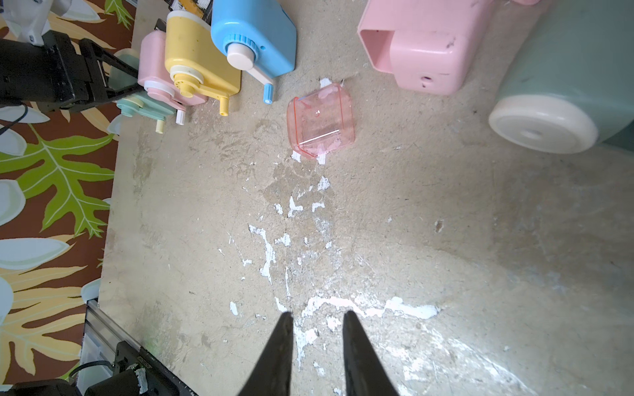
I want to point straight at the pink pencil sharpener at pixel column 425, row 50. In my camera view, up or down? Up
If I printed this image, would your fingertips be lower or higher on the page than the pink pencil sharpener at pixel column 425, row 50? Lower
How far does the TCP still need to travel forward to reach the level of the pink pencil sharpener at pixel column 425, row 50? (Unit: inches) 4.1 inches
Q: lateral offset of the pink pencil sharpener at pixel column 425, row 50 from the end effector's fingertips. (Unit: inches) Right by 2.7 inches
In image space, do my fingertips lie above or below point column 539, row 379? Above
